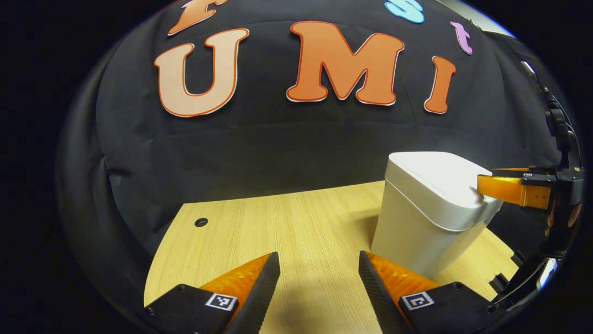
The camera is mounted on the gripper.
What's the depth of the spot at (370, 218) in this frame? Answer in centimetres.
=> 54.0 cm.
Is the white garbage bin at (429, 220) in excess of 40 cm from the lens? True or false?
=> False
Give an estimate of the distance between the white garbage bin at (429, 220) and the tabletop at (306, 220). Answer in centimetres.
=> ~41.4 cm
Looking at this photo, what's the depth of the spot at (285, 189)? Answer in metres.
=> It's roughly 0.665 m from the lens.
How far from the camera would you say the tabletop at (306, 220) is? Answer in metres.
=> The tabletop at (306, 220) sits about 0.553 m away.
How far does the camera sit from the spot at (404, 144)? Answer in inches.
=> 25.8 in.
